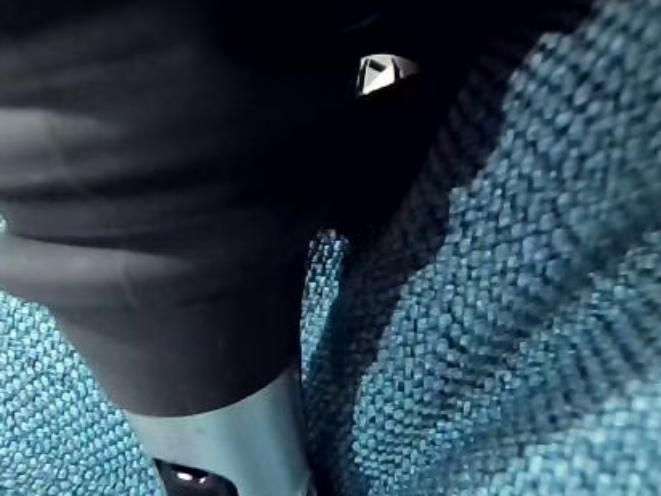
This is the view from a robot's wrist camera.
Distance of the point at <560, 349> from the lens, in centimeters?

About 5.1 cm.

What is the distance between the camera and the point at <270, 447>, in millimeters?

About 62 mm.

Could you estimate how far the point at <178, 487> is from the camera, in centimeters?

About 6.4 cm.

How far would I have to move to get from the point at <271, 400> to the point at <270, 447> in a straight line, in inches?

About 0.3 in.

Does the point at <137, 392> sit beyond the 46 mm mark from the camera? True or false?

True.

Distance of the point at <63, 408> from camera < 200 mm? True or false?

True.

